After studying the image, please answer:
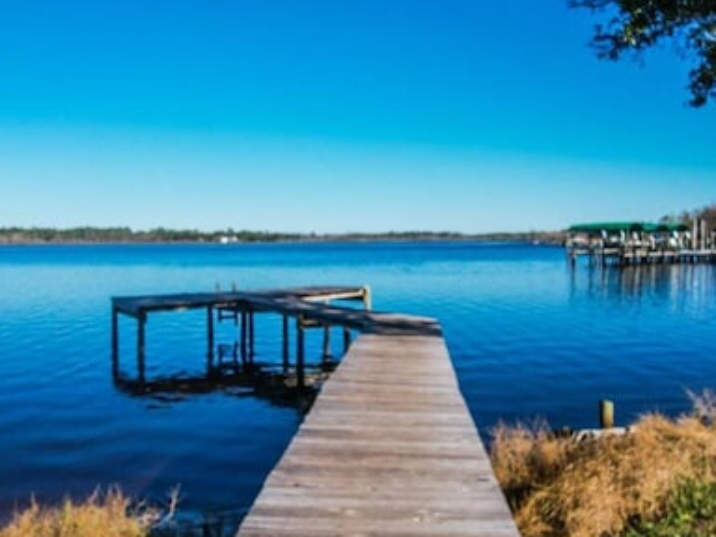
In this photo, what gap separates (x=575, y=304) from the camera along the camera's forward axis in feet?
117

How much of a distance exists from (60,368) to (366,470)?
687 inches

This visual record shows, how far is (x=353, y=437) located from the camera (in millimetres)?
6844

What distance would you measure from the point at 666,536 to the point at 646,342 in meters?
19.2

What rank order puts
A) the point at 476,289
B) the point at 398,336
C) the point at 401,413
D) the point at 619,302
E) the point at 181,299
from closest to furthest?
the point at 401,413, the point at 398,336, the point at 181,299, the point at 619,302, the point at 476,289

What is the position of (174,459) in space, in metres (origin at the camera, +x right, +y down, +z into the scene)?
(-3.09, 3.20, 12.08)

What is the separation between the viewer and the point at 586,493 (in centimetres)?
654

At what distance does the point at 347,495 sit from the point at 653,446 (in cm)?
429

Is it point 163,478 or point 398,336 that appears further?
point 398,336

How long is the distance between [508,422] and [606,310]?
2113 cm

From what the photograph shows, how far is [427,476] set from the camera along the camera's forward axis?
5650 millimetres

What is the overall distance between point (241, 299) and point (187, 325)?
35.3 ft

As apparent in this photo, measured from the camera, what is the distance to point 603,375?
1845cm

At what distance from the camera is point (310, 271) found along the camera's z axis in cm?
7448

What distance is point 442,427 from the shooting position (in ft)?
23.9

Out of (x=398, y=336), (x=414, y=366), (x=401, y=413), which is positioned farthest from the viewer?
(x=398, y=336)

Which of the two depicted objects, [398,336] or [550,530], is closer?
[550,530]

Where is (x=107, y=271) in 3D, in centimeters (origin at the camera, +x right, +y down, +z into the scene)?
(-2740, 30, 7751)

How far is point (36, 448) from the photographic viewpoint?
12873 millimetres

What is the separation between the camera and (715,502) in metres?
6.71

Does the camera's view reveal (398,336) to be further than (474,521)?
Yes

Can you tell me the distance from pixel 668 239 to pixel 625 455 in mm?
73168

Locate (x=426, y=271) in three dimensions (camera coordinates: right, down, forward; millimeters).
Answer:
(6937, 265, 73549)
